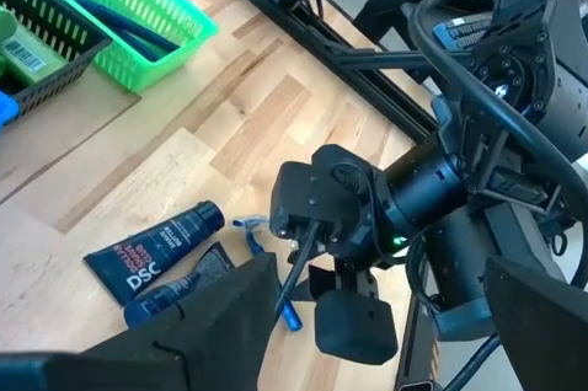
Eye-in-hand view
Straight-line range from the fingertips to the black basket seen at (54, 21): 37.7 cm.
